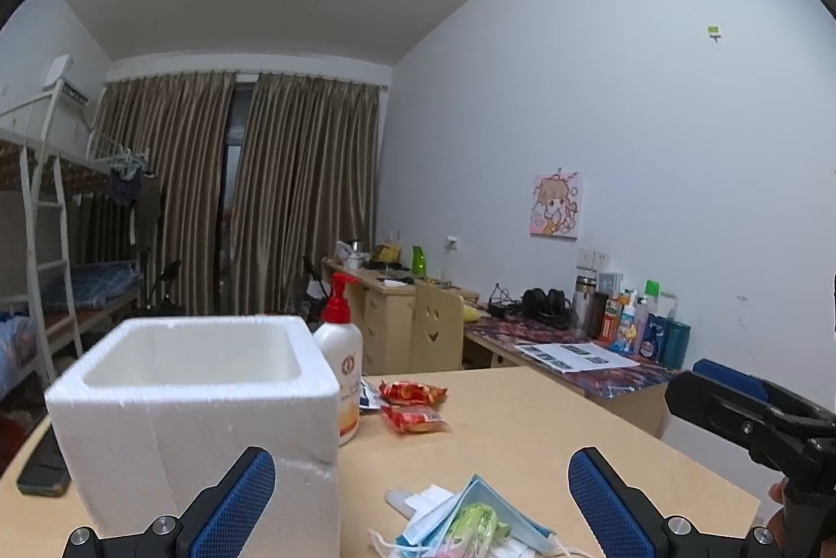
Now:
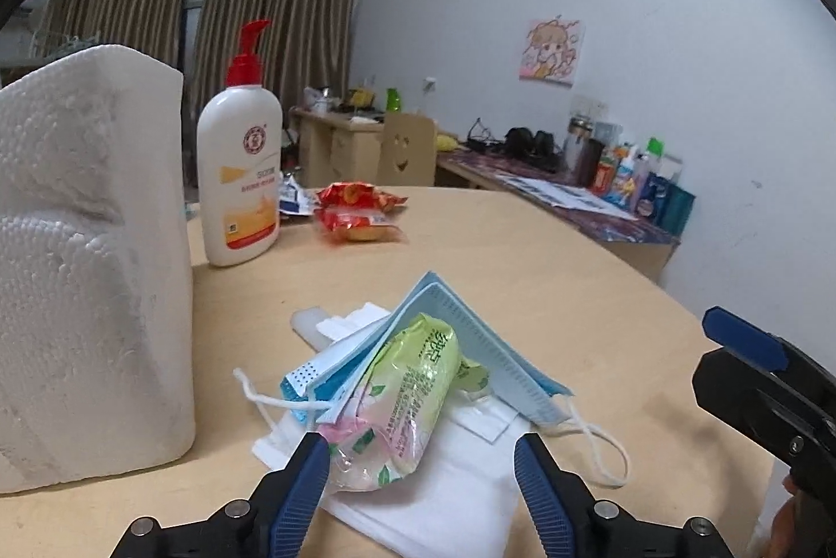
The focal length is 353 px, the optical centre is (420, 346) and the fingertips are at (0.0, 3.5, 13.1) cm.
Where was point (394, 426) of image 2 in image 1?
out of view
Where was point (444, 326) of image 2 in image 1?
[490, 508]
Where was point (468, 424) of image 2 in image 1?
[499, 555]
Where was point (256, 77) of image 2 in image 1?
[346, 315]
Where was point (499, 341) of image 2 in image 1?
[515, 510]
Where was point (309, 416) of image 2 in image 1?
[417, 554]
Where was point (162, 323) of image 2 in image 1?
[339, 507]
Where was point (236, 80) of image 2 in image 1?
[332, 318]
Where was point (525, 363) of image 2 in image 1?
[530, 520]
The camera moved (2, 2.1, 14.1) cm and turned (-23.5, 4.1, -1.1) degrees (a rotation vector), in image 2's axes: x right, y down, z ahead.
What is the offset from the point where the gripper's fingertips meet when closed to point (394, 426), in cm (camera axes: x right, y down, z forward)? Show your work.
Same point in image 1: out of view, so can't triangulate
Depth ~ 11.8 cm
Right of the camera = (x - centre x) * depth / focal length = (394 - 420) * 11.8 / 353 = -0.9 cm
Down from the camera = (y - centre y) * depth / focal length = (426 - 346) * 11.8 / 353 = 2.7 cm
From the fingertips = (right, down, depth) - fingertips = (-0.9, 2.7, 11.8) - (0.0, 3.5, 13.1) = (-0.9, -0.8, -1.3) cm
Between the fingers? maybe
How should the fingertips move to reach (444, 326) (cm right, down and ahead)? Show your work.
Same point in image 1: (490, 508)
Lens distortion: too large to triangulate
Depth ~ 13.6 cm
Right of the camera = (x - centre x) * depth / focal length = (444 - 420) * 13.6 / 353 = 0.9 cm
Down from the camera = (y - centre y) * depth / focal length = (326 - 346) * 13.6 / 353 = -0.8 cm
From the fingertips = (right, down, depth) - fingertips = (0.9, -0.8, 13.6) - (0.0, 3.5, 13.1) = (0.9, -4.3, 0.5) cm
Between the fingers? no
